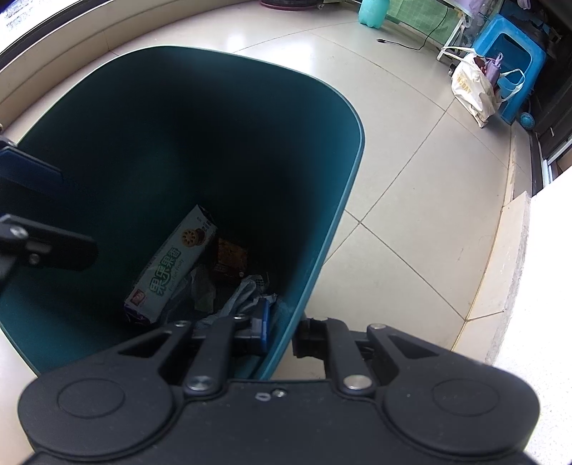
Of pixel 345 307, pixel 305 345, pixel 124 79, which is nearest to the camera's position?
pixel 305 345

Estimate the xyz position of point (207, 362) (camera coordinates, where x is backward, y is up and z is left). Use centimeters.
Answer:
(-6.6, -3.1, 2.0)

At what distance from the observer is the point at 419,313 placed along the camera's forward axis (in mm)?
389

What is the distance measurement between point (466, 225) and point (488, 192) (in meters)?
0.179

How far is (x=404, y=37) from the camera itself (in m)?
0.869

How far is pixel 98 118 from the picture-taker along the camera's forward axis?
6.74 inches

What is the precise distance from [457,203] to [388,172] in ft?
0.600

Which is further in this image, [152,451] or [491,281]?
[491,281]

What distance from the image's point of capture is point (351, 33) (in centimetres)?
77.5

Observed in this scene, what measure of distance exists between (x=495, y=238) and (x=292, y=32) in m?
0.899

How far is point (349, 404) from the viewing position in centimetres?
5.0

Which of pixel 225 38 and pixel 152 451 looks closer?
pixel 152 451

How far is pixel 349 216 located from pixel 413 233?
5.08 inches

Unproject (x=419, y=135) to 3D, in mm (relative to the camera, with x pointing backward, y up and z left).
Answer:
(-559, 283, -344)

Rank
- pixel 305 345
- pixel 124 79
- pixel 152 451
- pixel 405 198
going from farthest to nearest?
1. pixel 405 198
2. pixel 124 79
3. pixel 305 345
4. pixel 152 451

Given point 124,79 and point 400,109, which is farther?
point 400,109

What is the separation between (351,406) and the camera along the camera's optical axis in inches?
1.97

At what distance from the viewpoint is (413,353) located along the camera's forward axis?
0.073 m

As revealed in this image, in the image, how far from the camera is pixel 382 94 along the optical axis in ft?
1.987

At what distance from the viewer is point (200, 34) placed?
2.162 feet

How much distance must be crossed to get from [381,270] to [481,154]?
1.848 feet

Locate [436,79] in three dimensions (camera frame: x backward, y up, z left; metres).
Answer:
(-0.728, 0.637, -0.585)

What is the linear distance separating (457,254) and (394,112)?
390 mm
